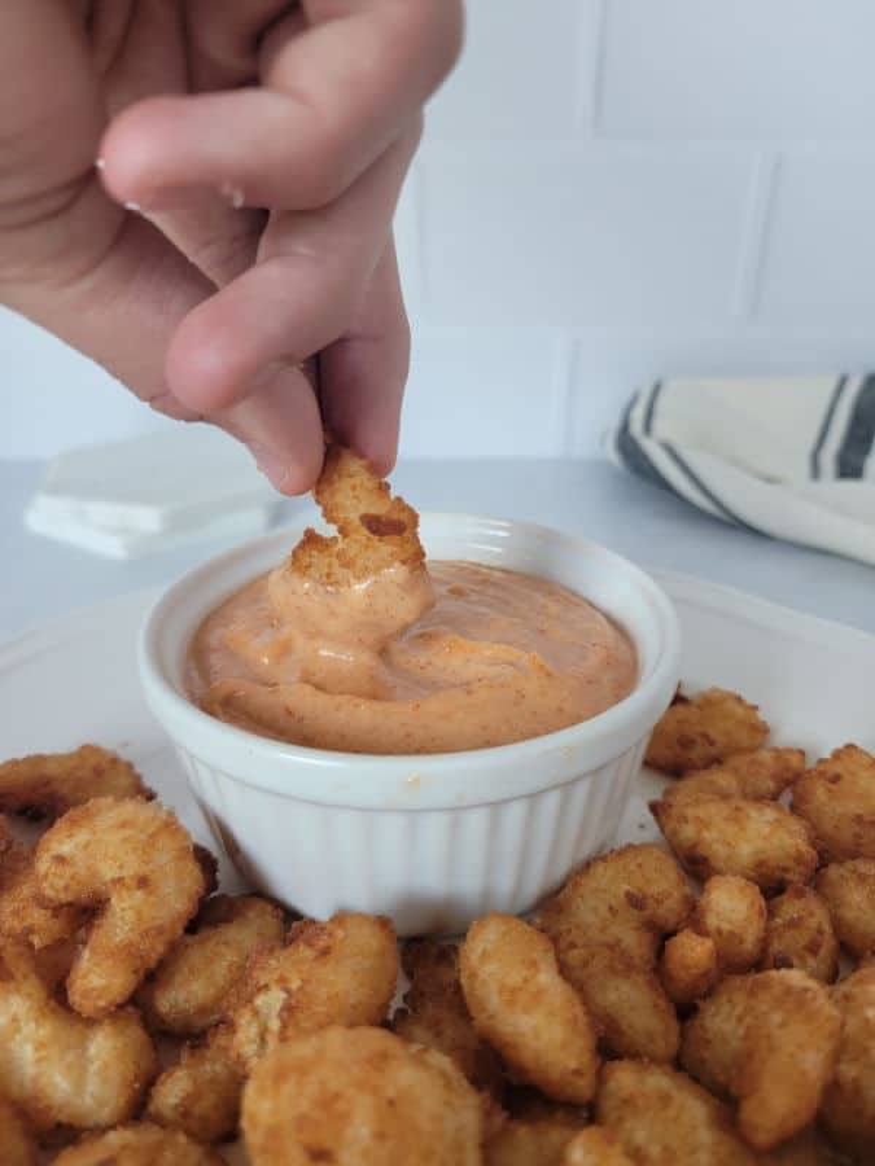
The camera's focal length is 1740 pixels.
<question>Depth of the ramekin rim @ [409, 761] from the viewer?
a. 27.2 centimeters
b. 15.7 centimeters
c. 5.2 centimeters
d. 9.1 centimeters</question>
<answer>a. 27.2 centimeters</answer>
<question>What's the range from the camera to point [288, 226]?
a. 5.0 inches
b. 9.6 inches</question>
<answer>b. 9.6 inches</answer>
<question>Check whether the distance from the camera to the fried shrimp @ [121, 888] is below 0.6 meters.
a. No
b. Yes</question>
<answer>b. Yes</answer>
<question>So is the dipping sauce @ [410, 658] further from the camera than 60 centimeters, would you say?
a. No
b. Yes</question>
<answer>a. No</answer>
